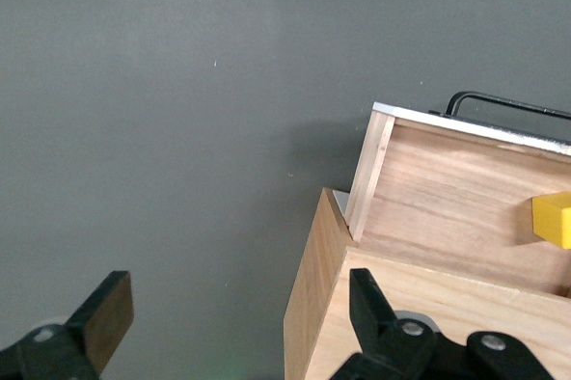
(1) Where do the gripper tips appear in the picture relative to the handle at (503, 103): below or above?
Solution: Below.
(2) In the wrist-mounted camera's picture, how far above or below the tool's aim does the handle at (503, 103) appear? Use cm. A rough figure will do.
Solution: Up 9cm.
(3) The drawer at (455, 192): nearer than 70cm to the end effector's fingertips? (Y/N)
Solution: Y.
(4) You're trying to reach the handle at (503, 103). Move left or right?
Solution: Right.
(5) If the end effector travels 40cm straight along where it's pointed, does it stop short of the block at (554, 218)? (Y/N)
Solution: N.
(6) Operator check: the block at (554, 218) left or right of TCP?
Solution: Right.
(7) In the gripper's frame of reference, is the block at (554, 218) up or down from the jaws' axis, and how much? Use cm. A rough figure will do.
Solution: Down 4cm.
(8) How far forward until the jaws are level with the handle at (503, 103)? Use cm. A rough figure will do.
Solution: 25cm.
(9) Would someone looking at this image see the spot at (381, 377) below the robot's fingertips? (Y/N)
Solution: Y.
